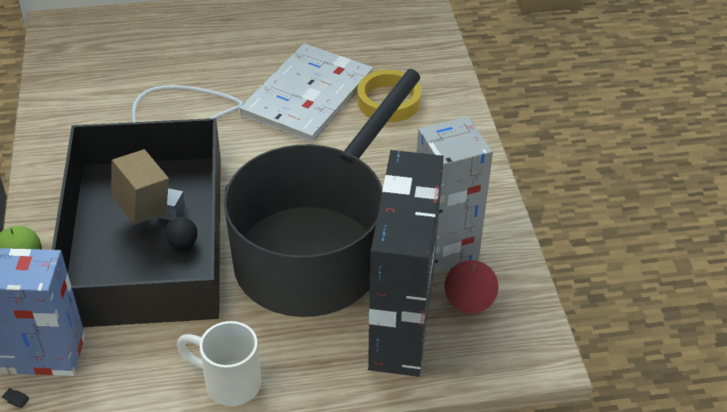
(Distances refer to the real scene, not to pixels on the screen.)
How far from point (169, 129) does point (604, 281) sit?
48.68 inches

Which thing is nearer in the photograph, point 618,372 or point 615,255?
point 618,372

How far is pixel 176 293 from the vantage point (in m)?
1.29

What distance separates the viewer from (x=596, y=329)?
228.2cm

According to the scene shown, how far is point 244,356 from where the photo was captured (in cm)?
127.0

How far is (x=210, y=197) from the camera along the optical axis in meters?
1.48

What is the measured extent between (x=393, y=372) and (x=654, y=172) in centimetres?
154.9

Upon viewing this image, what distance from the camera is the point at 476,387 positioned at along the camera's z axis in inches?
49.66

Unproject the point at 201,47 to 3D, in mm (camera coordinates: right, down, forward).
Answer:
(-265, -258, 1727)

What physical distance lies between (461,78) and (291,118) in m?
0.29

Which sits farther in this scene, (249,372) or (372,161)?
(372,161)

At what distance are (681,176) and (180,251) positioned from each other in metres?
1.60

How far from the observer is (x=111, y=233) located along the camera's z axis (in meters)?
1.43

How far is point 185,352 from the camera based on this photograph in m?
1.25

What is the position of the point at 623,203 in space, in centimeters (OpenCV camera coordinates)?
(62.7, -0.5, 255.3)

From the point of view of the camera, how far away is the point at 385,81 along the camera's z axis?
65.11 inches

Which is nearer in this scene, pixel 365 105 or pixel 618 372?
pixel 365 105

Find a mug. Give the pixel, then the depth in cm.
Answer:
(226, 350), 126.4 cm
